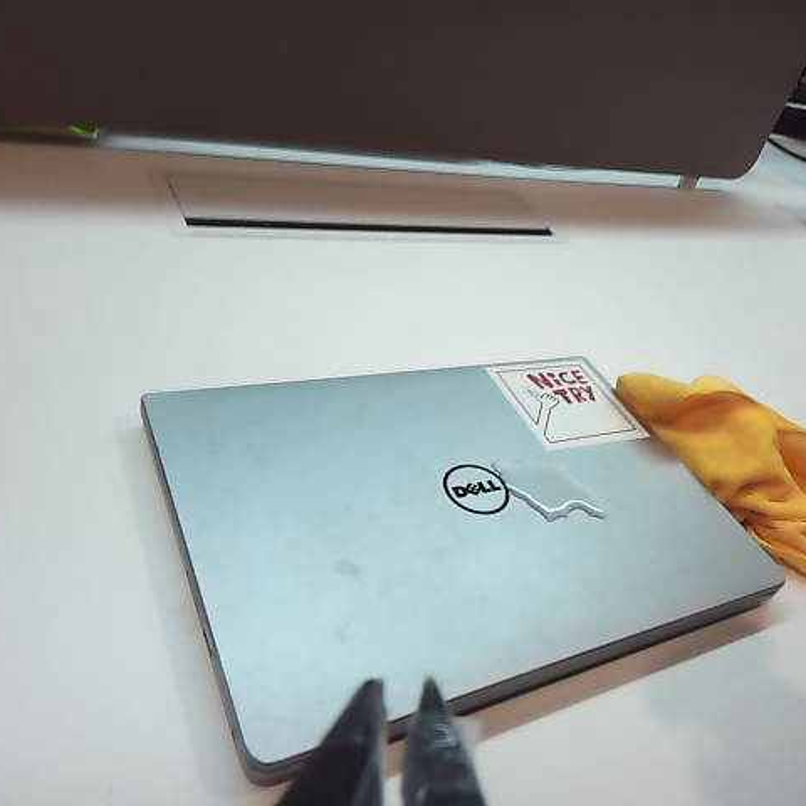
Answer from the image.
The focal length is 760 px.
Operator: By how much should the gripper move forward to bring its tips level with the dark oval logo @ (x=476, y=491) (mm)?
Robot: 299 millimetres
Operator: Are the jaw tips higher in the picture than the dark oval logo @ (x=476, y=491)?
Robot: no
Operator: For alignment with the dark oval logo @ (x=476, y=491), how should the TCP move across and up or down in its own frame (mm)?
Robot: 6 millimetres to the right, then 179 millimetres down
